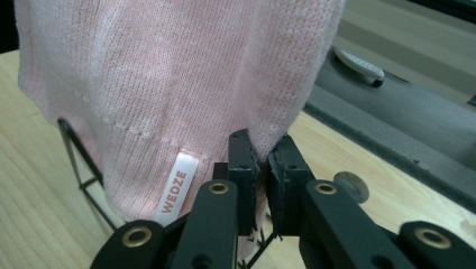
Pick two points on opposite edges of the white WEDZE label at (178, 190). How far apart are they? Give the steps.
True span ≈ 1.3 cm
Endpoints: (166, 185), (186, 193)
Apparent span = √((186 - 166)² + (193 - 185)²) = 22 px
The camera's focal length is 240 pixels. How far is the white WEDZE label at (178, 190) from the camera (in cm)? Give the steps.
Depth = focal length × true span / apparent span = 240 × 1.3 / 22 = 14.2 cm
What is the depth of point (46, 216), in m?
0.245
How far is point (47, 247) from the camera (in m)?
0.227
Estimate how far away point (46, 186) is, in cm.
26.5
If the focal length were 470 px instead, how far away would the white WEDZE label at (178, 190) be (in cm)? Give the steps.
Depth = focal length × true span / apparent span = 470 × 1.3 / 22 = 27.8 cm
